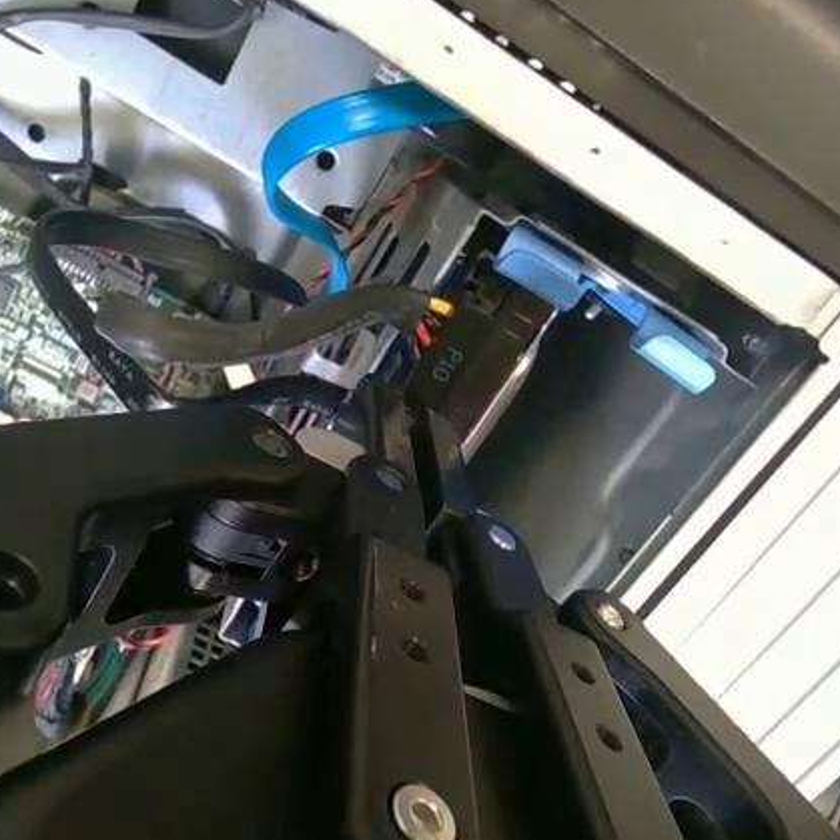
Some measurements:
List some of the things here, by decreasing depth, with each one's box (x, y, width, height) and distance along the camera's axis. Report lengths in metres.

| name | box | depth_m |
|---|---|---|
| black cable | [347, 379, 38, 78] | 0.148 |
| blue plastic latch | [493, 223, 98, 88] | 0.147 |
| black cable | [96, 285, 337, 82] | 0.140 |
| blue flat cable | [263, 82, 202, 211] | 0.133 |

